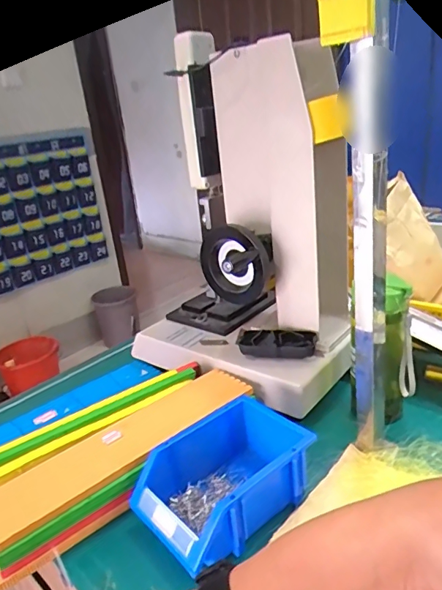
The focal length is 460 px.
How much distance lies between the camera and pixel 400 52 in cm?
123.6

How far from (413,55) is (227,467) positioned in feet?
3.942

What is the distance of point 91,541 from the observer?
1.707 feet

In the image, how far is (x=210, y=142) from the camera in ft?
2.441

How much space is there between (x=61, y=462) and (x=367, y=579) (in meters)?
0.453

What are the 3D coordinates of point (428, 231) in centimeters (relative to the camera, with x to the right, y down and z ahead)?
(35.2, -10.7, 78.7)

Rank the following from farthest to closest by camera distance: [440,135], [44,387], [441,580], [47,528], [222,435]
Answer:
1. [440,135]
2. [44,387]
3. [222,435]
4. [47,528]
5. [441,580]

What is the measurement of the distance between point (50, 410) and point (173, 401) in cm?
25.3

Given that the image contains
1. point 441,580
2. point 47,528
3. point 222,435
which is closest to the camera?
point 441,580

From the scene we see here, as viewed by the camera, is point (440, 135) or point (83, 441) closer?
point (83, 441)

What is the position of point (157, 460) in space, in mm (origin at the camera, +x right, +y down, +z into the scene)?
(-73, 191, 536)

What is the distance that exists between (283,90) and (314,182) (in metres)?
0.124

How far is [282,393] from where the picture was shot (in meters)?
0.666

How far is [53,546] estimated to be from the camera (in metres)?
0.499

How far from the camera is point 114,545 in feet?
1.668

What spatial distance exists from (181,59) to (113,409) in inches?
20.60

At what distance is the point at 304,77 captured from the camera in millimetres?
701

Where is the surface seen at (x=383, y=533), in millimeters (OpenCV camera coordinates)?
(71, 103, 201)

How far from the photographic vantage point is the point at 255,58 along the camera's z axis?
24.15 inches

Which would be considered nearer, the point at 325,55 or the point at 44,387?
the point at 325,55

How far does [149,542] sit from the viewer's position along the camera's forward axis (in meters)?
0.519

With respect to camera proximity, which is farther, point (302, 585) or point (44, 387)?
point (44, 387)

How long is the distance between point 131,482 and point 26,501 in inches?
4.46
